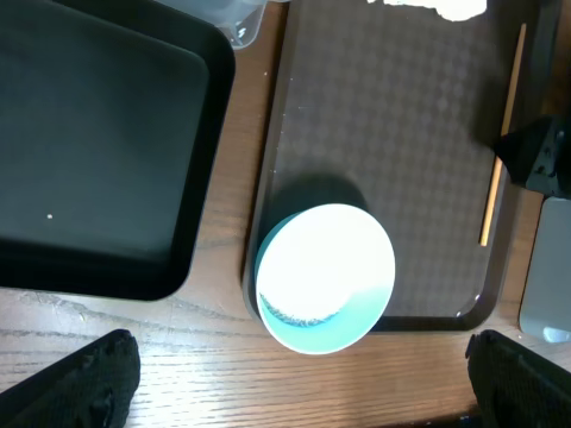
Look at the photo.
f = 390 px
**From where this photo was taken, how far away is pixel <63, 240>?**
0.270 m

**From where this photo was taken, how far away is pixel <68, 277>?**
0.269 m

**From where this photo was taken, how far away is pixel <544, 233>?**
0.442 m

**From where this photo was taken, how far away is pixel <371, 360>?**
0.383 m

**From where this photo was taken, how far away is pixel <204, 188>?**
0.280 m

